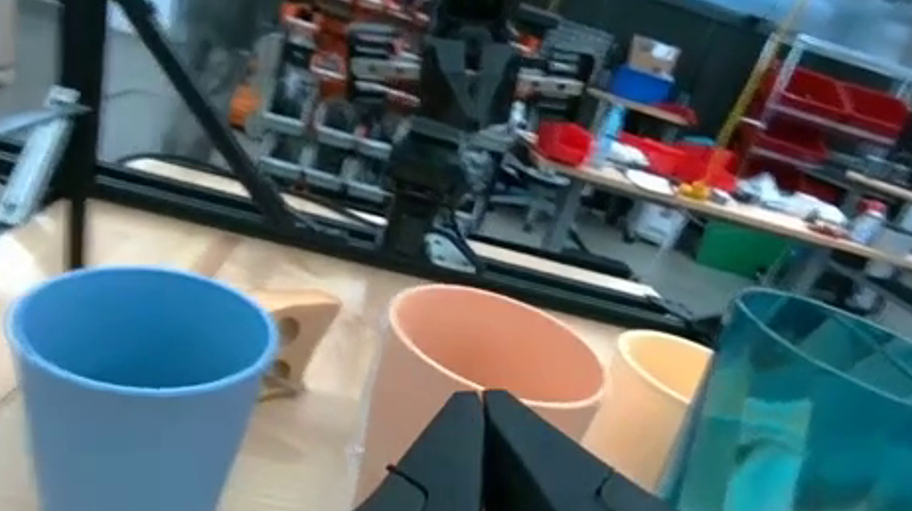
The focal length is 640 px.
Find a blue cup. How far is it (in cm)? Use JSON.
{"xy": [143, 342], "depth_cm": 24.9}
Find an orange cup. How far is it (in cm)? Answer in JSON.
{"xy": [630, 409], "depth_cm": 32.2}
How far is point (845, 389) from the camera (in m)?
0.189
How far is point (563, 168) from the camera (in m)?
2.194
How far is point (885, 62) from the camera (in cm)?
450.7
